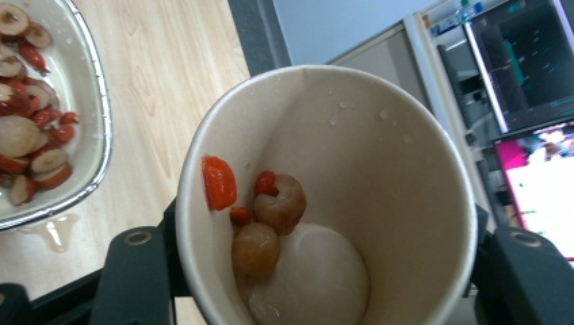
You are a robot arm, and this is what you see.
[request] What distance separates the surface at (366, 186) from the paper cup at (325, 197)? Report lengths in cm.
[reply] 2.8 centimetres
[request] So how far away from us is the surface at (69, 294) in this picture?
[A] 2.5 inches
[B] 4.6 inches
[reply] A
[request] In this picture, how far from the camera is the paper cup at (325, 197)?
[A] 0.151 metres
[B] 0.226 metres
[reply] A
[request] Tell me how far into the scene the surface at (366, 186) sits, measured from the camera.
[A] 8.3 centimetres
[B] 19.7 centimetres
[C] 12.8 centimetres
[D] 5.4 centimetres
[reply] C
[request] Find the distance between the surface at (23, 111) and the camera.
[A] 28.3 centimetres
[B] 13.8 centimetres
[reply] B
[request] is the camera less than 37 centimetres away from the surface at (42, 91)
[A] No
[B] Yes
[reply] B
